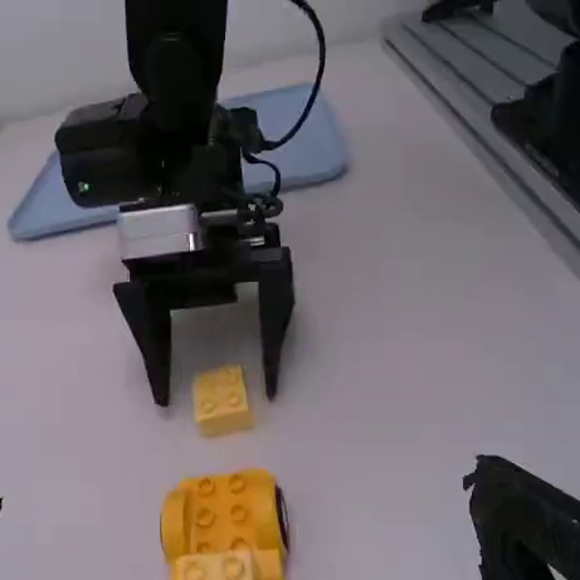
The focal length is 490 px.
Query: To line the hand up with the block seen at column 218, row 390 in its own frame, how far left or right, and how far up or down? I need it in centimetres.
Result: left 0.8 and down 10.4
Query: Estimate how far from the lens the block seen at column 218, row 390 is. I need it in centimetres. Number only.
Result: 29.7
